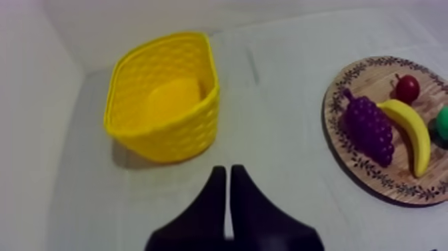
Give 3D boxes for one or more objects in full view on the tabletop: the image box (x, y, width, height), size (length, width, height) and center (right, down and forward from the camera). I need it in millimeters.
yellow basket: [104, 32, 115, 131]; [238, 193, 116]; [-102, -52, 461] mm

